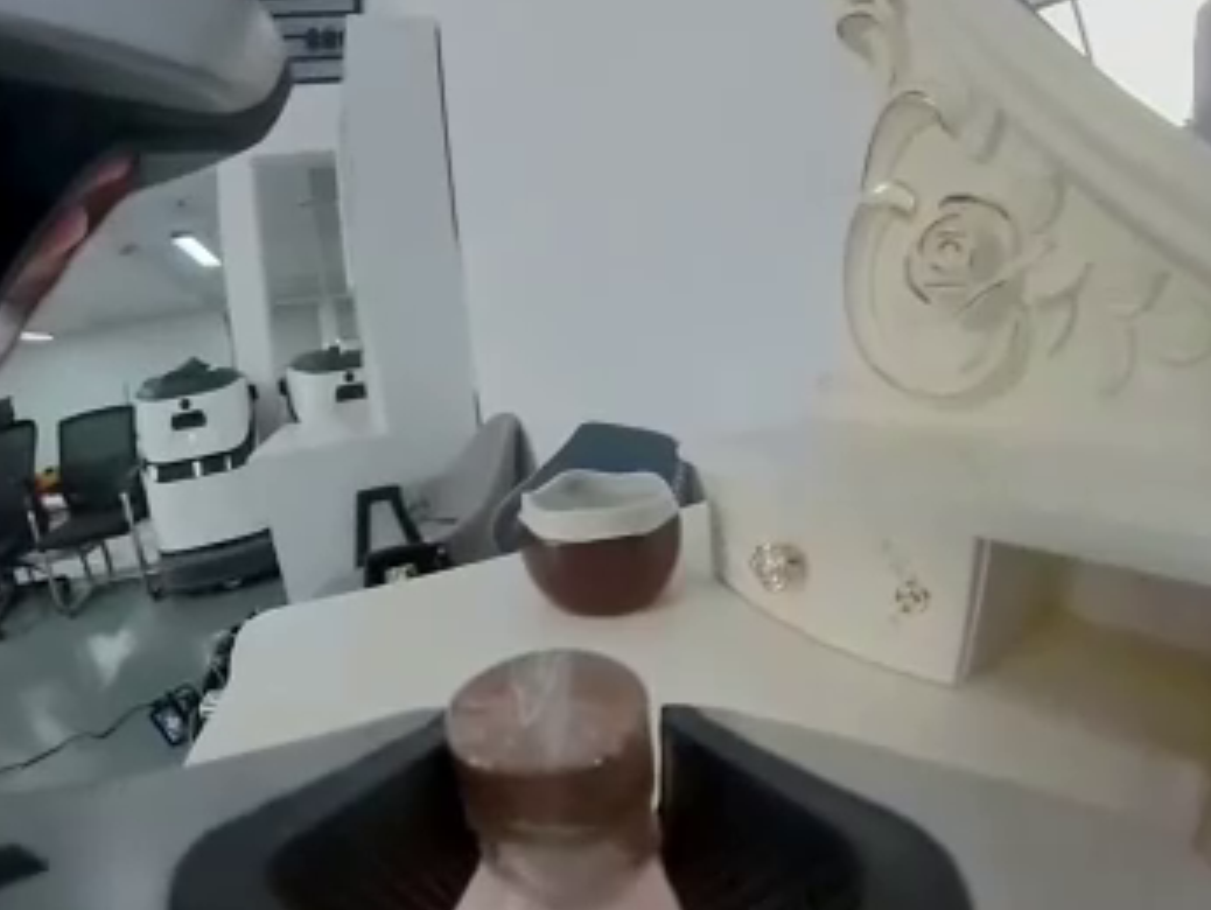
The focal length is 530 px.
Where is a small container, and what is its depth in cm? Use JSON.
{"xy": [600, 537], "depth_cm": 27.8}
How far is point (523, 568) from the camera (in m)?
0.374
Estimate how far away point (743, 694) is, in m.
0.210
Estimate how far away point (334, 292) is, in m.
3.064
